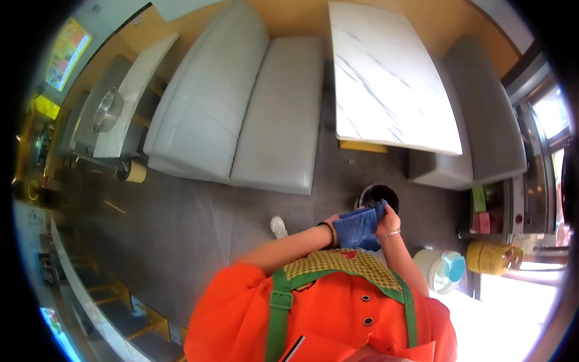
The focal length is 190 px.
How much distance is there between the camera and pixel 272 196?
123.8cm

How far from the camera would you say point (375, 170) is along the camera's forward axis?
1.27 metres

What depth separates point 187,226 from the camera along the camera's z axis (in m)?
1.44

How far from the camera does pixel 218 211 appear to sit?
1.34 m

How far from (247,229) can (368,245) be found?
0.95 metres

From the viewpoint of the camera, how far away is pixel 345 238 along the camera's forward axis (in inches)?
16.29

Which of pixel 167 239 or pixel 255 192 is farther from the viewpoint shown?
pixel 167 239

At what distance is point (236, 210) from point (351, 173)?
88.3cm

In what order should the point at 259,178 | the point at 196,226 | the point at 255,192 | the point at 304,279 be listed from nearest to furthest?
1. the point at 304,279
2. the point at 259,178
3. the point at 255,192
4. the point at 196,226

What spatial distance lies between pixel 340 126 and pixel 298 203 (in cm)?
73.7

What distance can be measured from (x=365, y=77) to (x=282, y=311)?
0.84m

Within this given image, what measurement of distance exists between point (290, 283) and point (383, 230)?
0.31 metres

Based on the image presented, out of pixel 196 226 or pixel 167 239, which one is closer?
pixel 196 226

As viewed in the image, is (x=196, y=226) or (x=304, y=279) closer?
(x=304, y=279)

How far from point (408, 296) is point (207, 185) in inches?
56.41

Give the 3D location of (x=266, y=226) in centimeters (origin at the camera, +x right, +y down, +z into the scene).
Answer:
(-19.9, 27.4, 126.7)

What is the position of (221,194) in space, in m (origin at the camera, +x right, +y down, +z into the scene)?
(-0.553, 0.053, 1.312)

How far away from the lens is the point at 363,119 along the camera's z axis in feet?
2.03

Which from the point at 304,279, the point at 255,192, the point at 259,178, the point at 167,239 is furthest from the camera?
the point at 167,239

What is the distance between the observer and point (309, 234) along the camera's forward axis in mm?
418

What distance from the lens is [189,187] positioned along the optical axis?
1401mm

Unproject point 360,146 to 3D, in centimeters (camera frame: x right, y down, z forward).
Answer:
(46.2, -29.0, 122.6)

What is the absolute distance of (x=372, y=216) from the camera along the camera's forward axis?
17.46 inches
